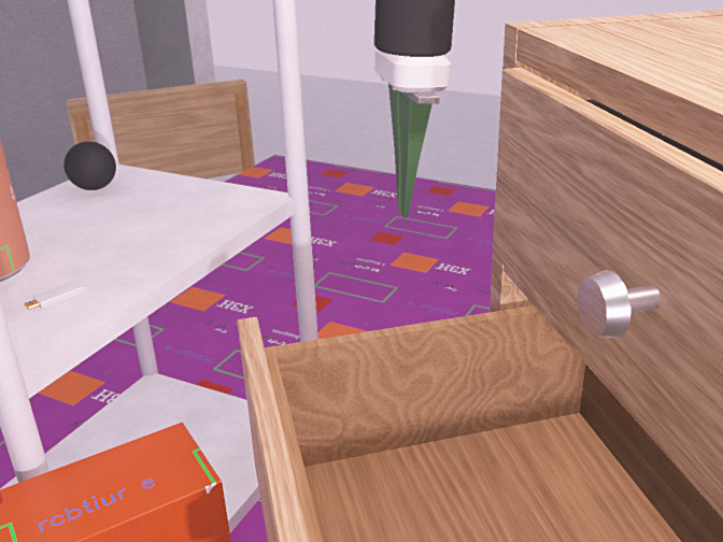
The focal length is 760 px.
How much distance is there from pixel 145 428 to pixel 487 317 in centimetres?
43.1

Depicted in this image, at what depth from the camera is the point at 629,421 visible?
47.7 centimetres

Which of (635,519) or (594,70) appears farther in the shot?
(635,519)

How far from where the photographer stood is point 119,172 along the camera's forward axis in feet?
2.38

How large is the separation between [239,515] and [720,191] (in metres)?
0.53

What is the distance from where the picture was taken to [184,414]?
79.2 cm

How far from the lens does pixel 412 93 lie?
0.61m

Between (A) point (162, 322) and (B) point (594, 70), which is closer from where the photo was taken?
(B) point (594, 70)

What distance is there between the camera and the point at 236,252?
1.949 feet

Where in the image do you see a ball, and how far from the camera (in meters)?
(89, 166), 0.658 meters

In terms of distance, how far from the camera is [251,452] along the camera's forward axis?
73.6 centimetres

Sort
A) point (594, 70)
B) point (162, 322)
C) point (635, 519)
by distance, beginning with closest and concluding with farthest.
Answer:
point (594, 70) → point (635, 519) → point (162, 322)

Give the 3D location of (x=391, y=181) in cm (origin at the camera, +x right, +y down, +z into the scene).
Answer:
(5.5, -16.7, 141.2)

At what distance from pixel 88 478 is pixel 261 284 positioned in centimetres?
64.7

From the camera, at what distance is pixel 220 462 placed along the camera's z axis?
72.4cm

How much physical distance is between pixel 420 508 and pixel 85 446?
416mm

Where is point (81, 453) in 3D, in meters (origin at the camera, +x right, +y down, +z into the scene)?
(-0.269, 0.175, 0.745)

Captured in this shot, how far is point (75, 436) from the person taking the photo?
768 mm
